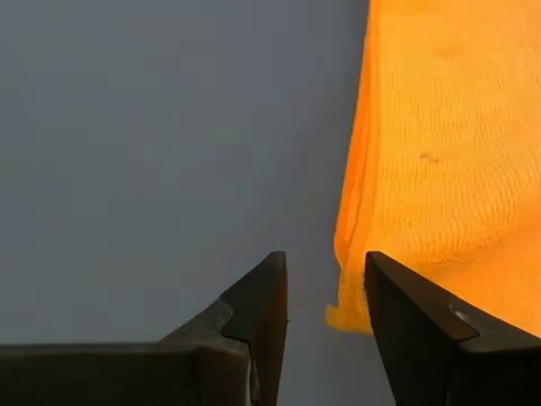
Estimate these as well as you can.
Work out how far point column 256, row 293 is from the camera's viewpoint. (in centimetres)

Around 7.7 centimetres.

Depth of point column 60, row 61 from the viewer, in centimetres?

Around 26.3 centimetres.

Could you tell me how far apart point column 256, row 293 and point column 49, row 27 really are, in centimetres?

Around 29.3 centimetres.

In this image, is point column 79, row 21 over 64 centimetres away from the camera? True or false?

False.

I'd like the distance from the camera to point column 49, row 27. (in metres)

Around 0.275 metres.

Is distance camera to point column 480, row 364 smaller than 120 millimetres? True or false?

True.

